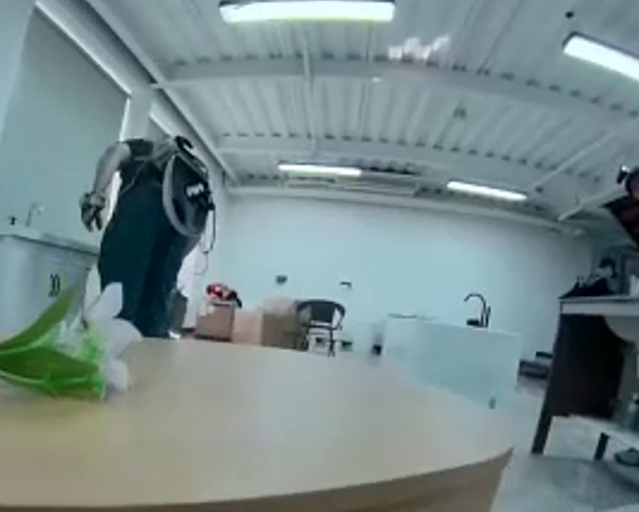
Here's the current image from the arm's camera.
Can you tell me whether the spot at column 396, row 508 or the spot at column 434, row 214 is closer to the camera? -> The spot at column 396, row 508.
Tell me which of the spot at column 202, row 13 and the spot at column 324, row 230 sits nearer to the lens. -> The spot at column 202, row 13.
Estimate the camera's range to the spot at column 333, row 230. -> ~16.8 feet.
From the camera's point of view, is the spot at column 369, row 206 or the spot at column 508, row 405 farther away? -> The spot at column 369, row 206.
